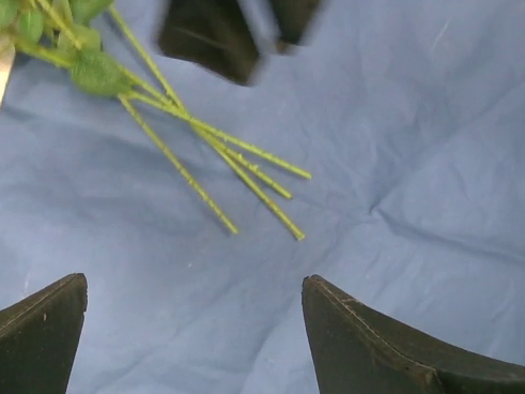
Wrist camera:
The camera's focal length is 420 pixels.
Looking through the camera, the blue sheet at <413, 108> is about 43.2 centimeters away.
The overall length of the big green leaf at <96, 73> works out to 4.7 centimeters.
Width-wise, the big green leaf at <96, 73> comes in at 3.2 centimeters.
